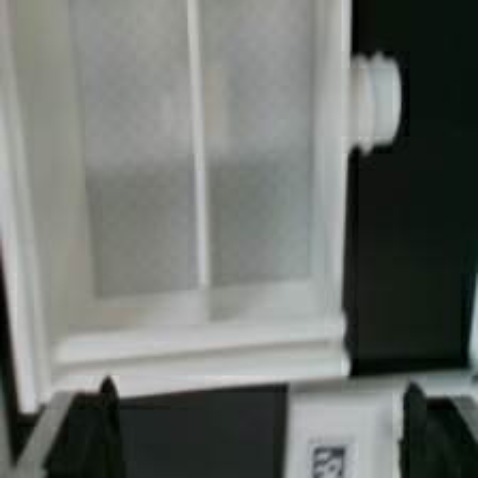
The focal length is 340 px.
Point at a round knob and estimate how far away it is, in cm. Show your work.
Position in the image: (374, 103)
Endpoints: (348, 103), (400, 103)
Apparent size = 400 − 348 = 52 px
Physical size ≈ 2.2 cm
Distance from the camera = focal length × physical size ÷ apparent size = 340 × 2.2 ÷ 52 = 14.4 cm
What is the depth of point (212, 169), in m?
0.186
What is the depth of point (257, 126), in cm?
18.3
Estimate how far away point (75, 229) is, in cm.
16.7
